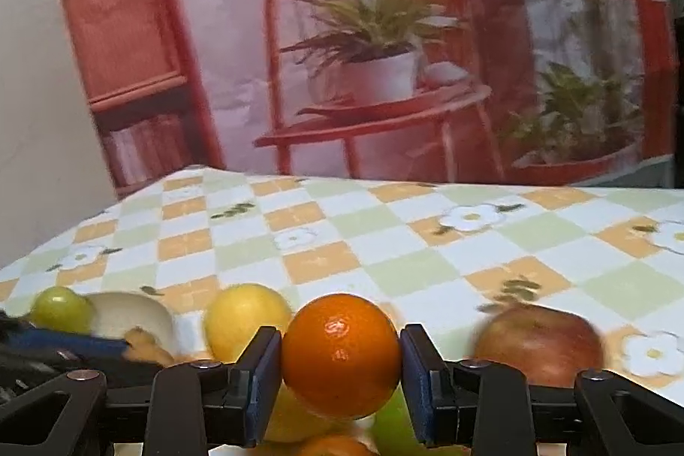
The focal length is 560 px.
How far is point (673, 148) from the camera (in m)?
1.222
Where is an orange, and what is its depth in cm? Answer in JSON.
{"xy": [340, 354], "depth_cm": 13.2}
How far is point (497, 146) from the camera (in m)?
1.119
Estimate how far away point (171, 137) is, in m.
0.969
